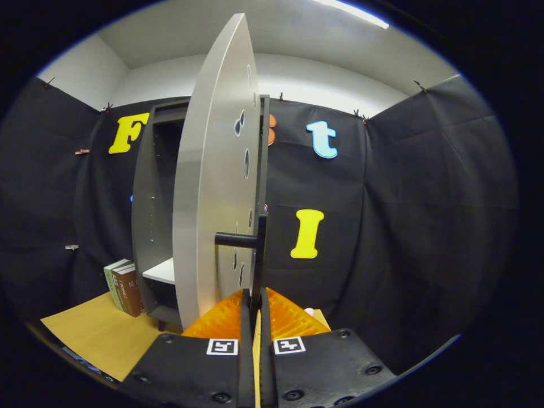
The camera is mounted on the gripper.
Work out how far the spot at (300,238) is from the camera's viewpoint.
97.6 cm.

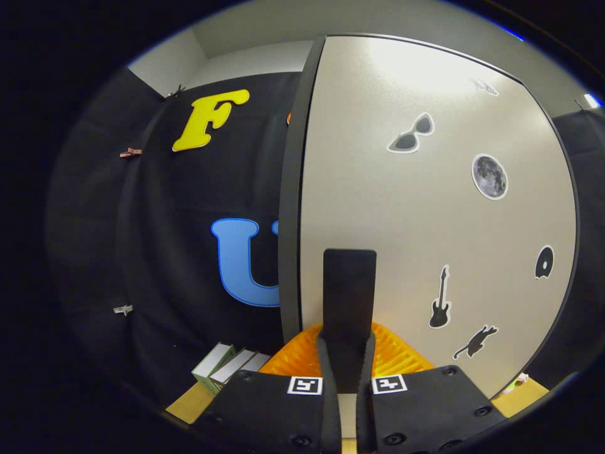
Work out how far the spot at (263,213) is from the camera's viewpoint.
59.3 cm.

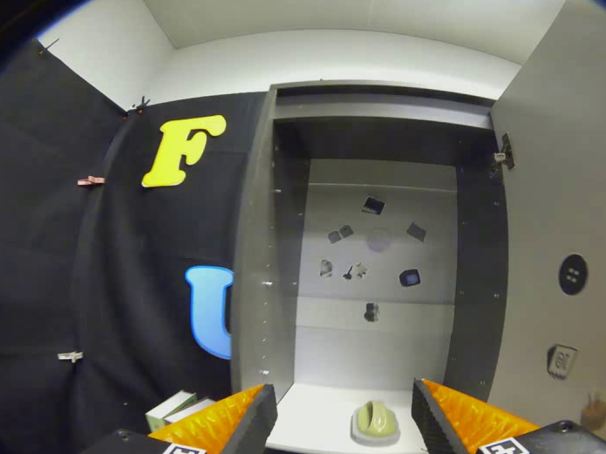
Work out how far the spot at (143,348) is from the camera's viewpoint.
74.0 cm.

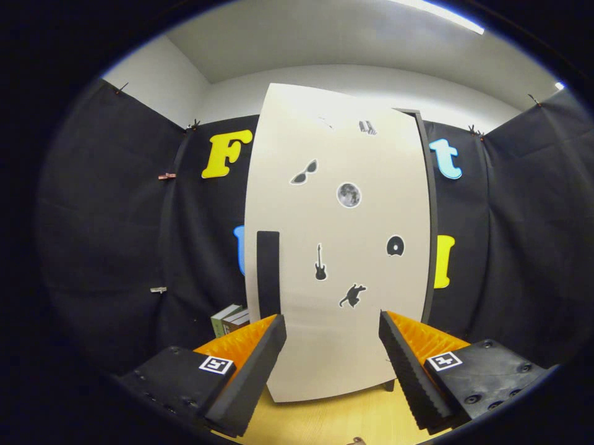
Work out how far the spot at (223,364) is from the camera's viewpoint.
6.9 cm.

